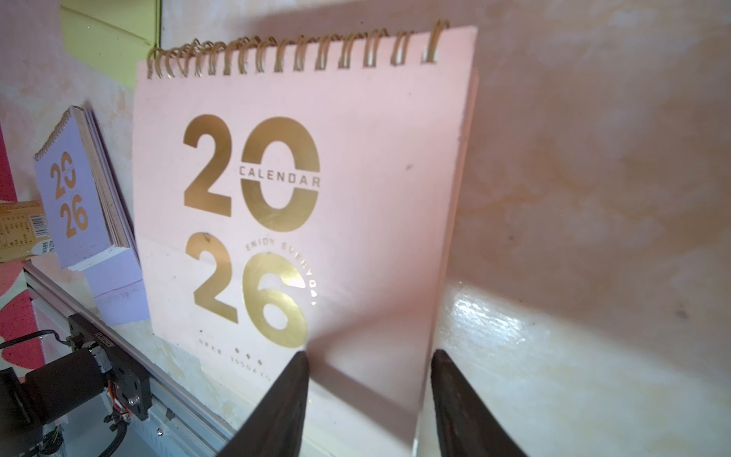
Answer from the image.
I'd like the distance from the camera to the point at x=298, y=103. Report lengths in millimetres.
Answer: around 79 mm
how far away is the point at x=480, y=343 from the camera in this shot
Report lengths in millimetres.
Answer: around 129 mm
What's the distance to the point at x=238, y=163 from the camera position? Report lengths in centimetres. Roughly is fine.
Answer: around 9 cm
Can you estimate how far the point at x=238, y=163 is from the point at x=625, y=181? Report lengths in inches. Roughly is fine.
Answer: around 6 in
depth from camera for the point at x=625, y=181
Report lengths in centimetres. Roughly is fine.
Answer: around 10 cm
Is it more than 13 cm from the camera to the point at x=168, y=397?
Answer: yes
